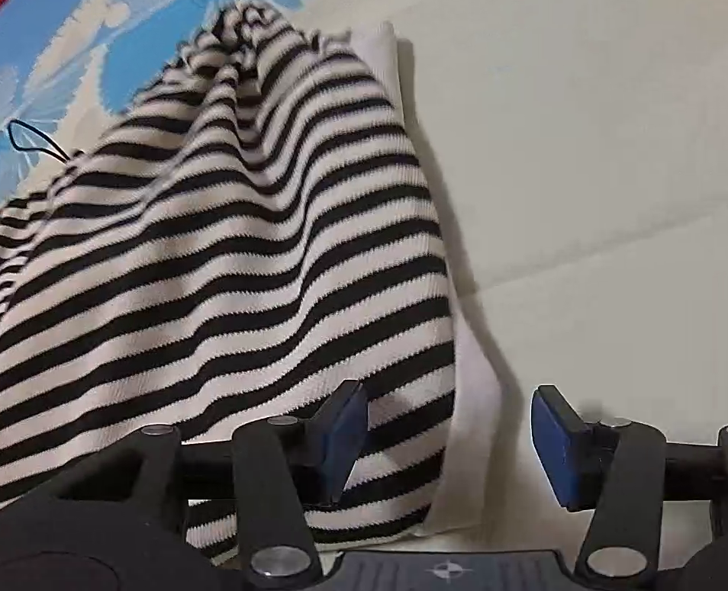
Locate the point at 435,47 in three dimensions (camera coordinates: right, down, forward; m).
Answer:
(0.034, -0.127, 0.273)

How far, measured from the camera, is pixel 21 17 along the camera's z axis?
672 millimetres

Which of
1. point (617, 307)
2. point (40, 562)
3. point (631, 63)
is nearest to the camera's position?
point (40, 562)

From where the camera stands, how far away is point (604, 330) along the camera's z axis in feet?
0.627

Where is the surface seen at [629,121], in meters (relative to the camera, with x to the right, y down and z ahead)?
(0.109, -0.073, 0.212)

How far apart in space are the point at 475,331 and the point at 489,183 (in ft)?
0.212

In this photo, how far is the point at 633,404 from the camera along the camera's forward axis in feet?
0.583

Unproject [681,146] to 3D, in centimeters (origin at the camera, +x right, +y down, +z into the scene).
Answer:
(12.6, -6.0, 19.7)

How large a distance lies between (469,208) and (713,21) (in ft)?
0.487

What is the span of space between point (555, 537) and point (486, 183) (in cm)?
14.4

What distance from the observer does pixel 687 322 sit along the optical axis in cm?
17.7

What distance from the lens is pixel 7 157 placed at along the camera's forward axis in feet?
1.617

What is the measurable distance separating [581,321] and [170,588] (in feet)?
0.574

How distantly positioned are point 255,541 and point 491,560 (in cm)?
2.8

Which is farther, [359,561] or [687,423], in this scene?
[687,423]

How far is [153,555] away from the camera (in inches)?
2.36

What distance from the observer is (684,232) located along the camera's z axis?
187 mm

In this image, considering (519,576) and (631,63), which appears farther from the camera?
(631,63)

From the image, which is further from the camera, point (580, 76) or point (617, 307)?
point (580, 76)

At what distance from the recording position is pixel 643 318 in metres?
0.185

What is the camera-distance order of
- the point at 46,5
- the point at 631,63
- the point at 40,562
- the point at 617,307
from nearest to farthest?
the point at 40,562 → the point at 617,307 → the point at 631,63 → the point at 46,5

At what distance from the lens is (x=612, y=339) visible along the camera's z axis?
0.619 feet

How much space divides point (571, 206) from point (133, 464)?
185mm
